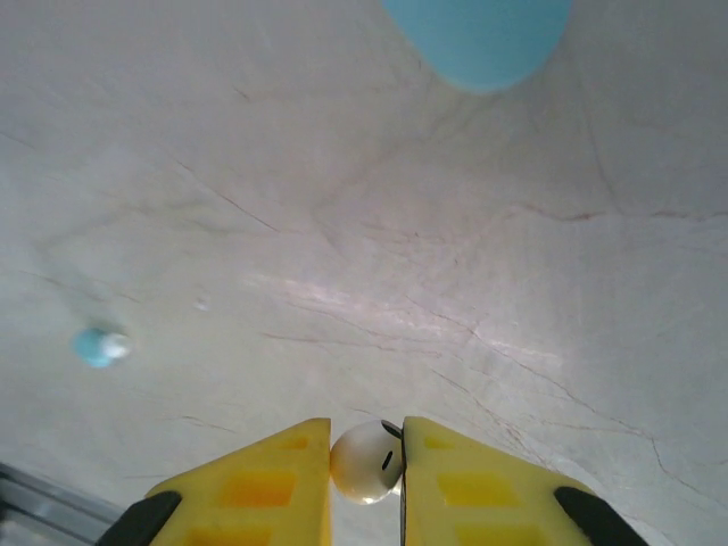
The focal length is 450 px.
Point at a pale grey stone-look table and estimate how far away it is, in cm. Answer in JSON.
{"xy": [341, 226], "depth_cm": 17.2}
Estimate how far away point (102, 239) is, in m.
0.209
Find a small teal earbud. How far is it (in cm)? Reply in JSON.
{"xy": [101, 346], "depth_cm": 22.1}
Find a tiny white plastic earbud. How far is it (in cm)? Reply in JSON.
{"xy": [364, 465], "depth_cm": 8.6}
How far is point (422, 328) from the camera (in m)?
0.176
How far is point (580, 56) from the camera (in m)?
0.131
